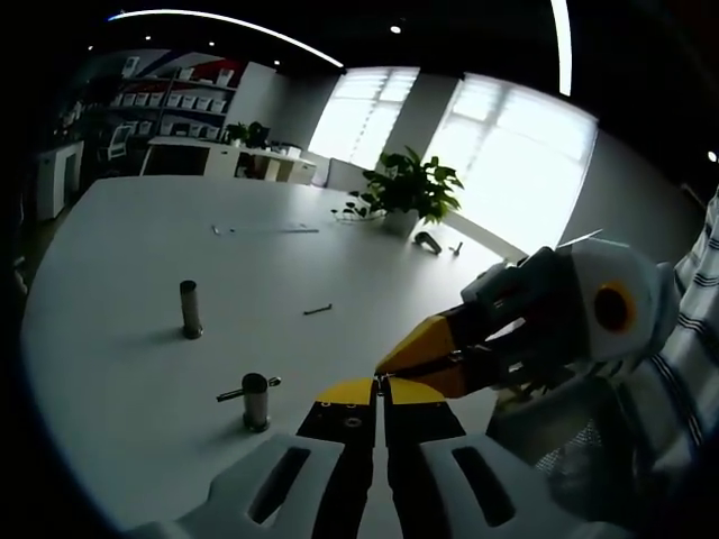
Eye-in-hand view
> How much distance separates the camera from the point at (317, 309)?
13.7 inches
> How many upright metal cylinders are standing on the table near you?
Two.
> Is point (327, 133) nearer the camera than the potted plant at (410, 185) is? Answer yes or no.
no
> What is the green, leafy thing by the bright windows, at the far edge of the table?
It is a potted plant.
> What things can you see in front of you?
I can see a white table with metal pins and small metal parts on it, a leafy plant, yellow-tipped grippers, windows and shelves in the background.
